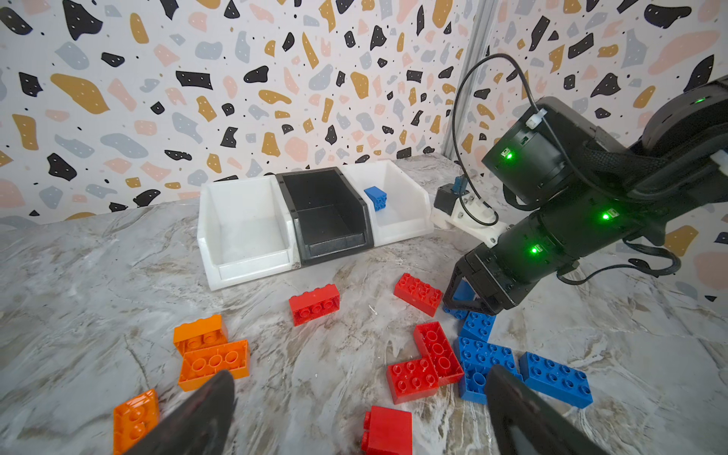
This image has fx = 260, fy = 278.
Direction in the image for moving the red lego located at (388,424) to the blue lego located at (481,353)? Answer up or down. up
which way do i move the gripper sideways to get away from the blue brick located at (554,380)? left
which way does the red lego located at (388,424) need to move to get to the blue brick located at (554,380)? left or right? right
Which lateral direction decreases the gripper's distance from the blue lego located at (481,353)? right
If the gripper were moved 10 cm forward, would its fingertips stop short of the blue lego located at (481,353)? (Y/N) Y
